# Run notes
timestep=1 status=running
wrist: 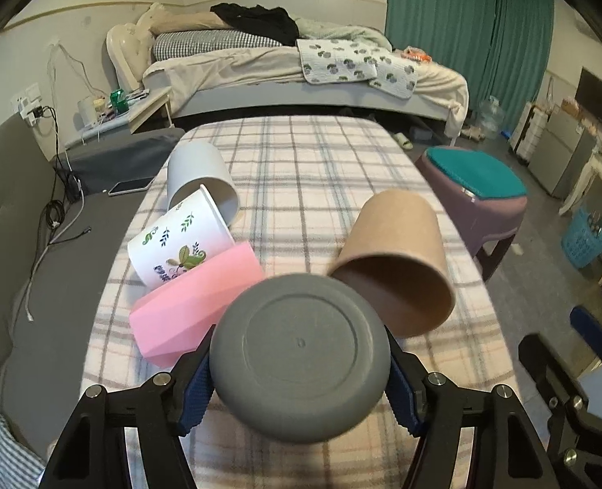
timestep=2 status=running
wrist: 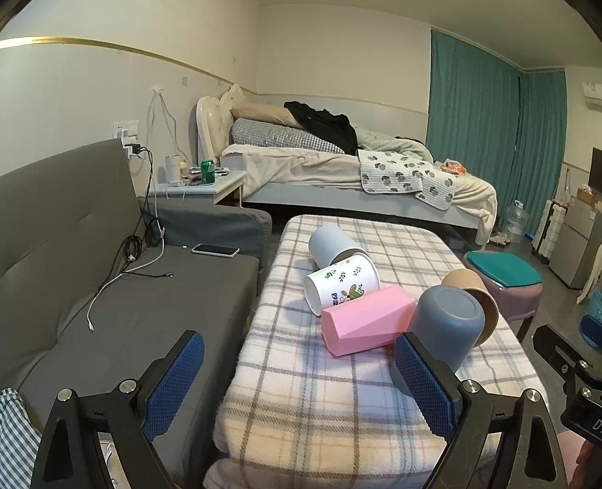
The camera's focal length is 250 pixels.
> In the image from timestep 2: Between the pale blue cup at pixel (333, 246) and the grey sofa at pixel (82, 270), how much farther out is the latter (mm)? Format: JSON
{"estimate_mm": 166}
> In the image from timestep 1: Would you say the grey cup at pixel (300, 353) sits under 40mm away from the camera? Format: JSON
{"estimate": false}
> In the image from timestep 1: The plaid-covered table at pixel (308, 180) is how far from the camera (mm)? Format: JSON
{"estimate_mm": 308}
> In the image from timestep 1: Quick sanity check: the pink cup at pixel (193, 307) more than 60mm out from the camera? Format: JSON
{"estimate": true}
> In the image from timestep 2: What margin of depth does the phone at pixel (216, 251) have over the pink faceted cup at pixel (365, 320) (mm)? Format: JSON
{"estimate_mm": 605}
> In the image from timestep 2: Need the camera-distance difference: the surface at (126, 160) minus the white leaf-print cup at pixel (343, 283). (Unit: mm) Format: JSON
{"estimate_mm": 441}
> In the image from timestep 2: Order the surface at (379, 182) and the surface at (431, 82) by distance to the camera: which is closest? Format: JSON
{"estimate": "surface at (379, 182)"}
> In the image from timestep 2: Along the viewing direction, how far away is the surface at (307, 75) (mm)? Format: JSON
{"estimate_mm": 2450}
